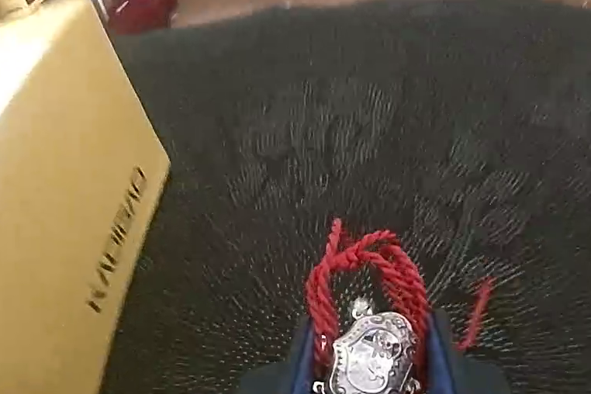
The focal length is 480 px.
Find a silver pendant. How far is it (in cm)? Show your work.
Position in the image: (370, 385)
Endpoints: (333, 352), (416, 389)
Span in pixels = √((416 − 333)² + (389 − 352)²) = 91 px
Actual span ≈ 2.3 cm
Distance from the camera = focal length × actual span / span in pixels = 480 × 2.3 / 91 = 12.1 cm
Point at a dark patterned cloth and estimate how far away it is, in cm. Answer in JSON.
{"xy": [486, 130], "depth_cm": 24.9}
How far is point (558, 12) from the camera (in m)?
0.321
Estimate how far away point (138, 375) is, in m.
0.182
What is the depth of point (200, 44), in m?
0.339
